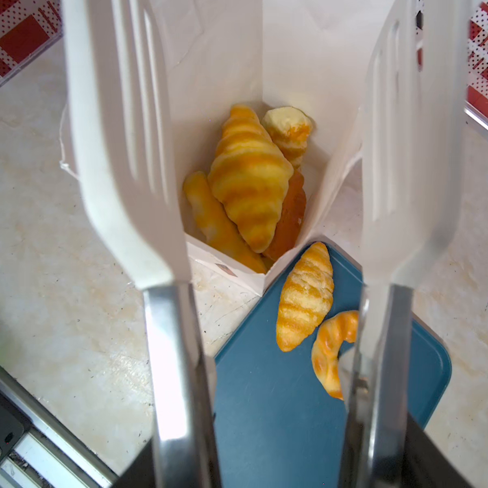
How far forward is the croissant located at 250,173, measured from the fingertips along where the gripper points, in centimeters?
18.3 centimeters.
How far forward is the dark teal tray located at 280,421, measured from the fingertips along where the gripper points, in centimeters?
15.4 centimeters.
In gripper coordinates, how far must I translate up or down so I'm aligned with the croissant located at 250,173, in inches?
Up by 1.0 inches.
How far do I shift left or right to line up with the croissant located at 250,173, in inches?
Left by 1.1 inches.
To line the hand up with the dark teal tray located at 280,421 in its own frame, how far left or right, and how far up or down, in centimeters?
Left by 0.3 centimeters; down by 26.9 centimeters.
